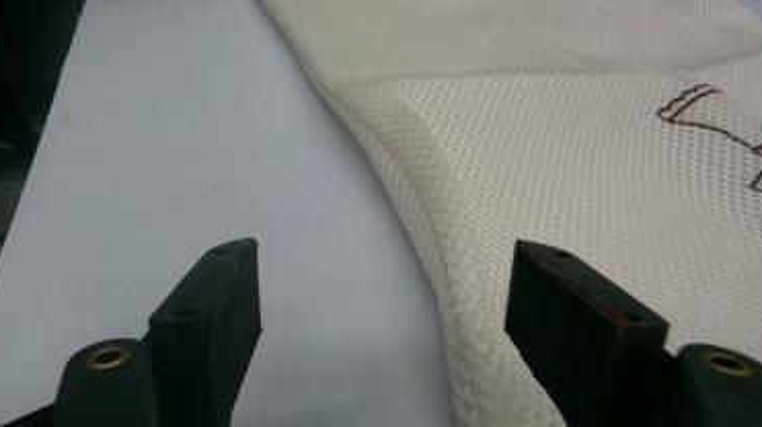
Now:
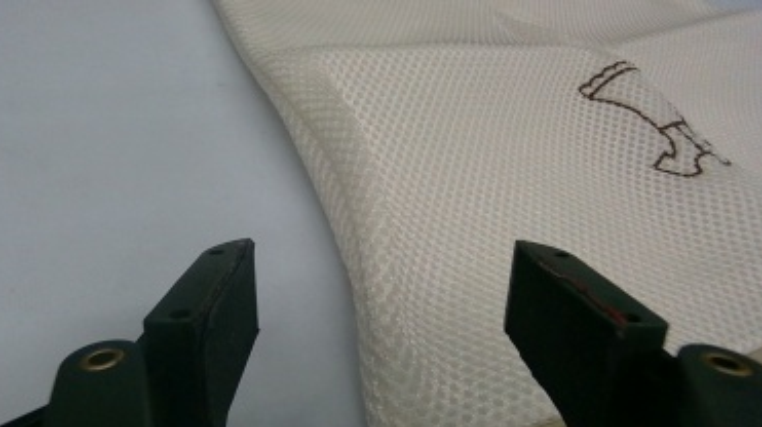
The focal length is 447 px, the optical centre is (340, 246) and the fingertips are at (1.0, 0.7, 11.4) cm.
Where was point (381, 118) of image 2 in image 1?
[457, 139]
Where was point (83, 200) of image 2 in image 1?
[175, 216]
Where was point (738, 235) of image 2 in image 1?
out of view
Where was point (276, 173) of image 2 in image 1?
[354, 193]
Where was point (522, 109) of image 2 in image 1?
[598, 132]
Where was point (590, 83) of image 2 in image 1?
[669, 106]
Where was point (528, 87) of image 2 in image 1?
[603, 111]
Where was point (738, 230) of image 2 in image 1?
out of view
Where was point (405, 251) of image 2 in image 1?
[488, 263]
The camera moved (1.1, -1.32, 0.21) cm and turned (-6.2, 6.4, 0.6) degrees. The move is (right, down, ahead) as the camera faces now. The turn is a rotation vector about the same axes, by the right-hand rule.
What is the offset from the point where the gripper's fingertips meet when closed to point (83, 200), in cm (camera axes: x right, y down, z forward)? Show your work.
Match in image 1: (175, 216)
Lens distortion: small
Without the rotation = (175, 216) rotated by (6.2, -6.4, -0.6) degrees = (112, 166)
Parallax in y = 166 - 200 = -34 px
Pixels from centre = 166 - 246 = -80 px
Depth = (focal length * move down - pixels from centre * move ahead) / parallax = (447 * (-1.32) - (-80) * 0.21) / (-34) = (-590.04 - (-16.8)) / (-34) = -573.24 / (-34) = 16.9 cm
Right of the camera = (x - centre x) * depth / focal length = (83 - 340) * 16.9 / 447 = -9.7 cm
Down from the camera = (y - centre y) * depth / focal length = (200 - 246) * 16.9 / 447 = -1.7 cm
From the fingertips = (right, down, depth) - fingertips = (-9.7, -1.7, 16.9) - (1.0, 0.7, 11.4) = (-10.7, -2.4, 5.5) cm
Between the fingers? no
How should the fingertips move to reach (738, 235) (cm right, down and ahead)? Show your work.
Match in image 1: out of view, so can't triangulate
Depth: about 19.0 cm
Right of the camera: about 17.1 cm
Down from the camera: about -0.5 cm
From the fingertips = (right, down, depth) - fingertips = (17.1, -0.5, 19.0) - (1.0, 0.7, 11.4) = (16.1, -1.2, 7.6) cm
Between the fingers? no
